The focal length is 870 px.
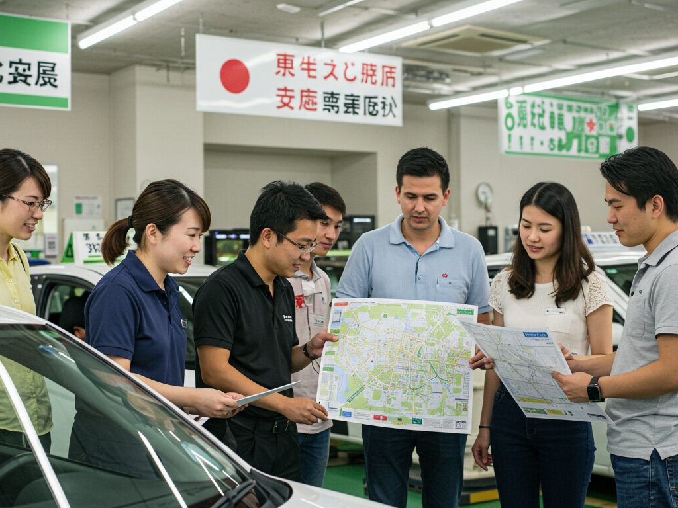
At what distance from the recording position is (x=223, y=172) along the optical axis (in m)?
14.1

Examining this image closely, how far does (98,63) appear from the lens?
1175 centimetres

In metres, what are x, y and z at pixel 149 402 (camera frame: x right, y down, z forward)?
(-0.43, 0.34, 1.97)

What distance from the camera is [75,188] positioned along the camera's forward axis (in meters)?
12.2

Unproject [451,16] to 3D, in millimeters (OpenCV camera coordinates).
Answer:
(1037, -2191, 8024)

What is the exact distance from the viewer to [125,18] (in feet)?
27.3

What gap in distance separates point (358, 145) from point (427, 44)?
4266 millimetres

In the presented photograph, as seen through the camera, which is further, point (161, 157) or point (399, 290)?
point (161, 157)

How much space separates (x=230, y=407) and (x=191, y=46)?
31.4 feet

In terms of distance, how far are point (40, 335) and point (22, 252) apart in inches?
43.0

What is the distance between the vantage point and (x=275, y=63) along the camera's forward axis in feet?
25.2

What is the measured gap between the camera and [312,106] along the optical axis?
313 inches

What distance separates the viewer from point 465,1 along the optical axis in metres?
7.93

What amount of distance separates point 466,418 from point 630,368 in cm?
57

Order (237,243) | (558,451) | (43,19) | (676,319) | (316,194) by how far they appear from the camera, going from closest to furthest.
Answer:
(676,319) → (558,451) → (316,194) → (43,19) → (237,243)

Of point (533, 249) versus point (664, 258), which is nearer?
point (664, 258)

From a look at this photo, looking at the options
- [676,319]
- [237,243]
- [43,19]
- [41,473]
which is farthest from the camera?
[237,243]

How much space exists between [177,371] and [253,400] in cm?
35

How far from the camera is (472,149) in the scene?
1565 centimetres

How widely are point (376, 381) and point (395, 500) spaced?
0.49 m

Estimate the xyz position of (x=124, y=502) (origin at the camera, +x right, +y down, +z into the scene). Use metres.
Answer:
(-0.42, 0.49, 1.68)

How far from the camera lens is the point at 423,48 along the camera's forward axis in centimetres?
1112

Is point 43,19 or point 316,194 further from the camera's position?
point 43,19
